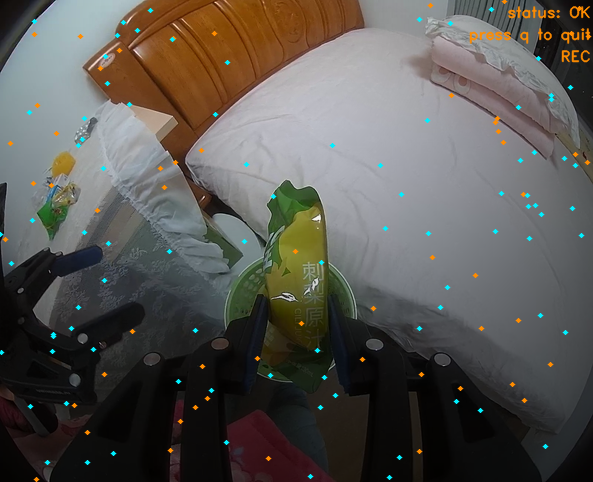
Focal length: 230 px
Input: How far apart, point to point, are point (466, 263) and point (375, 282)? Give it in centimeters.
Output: 22.5
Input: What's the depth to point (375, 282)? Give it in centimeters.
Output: 44.3
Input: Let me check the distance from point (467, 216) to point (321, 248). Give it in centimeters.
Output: 52.8
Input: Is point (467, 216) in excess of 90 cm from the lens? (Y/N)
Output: N
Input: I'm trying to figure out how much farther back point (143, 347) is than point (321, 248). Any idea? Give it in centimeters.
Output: 33.7
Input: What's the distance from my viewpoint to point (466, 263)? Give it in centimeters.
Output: 40.6
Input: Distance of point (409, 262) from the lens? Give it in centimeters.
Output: 43.3
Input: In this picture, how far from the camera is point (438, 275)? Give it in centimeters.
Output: 41.1
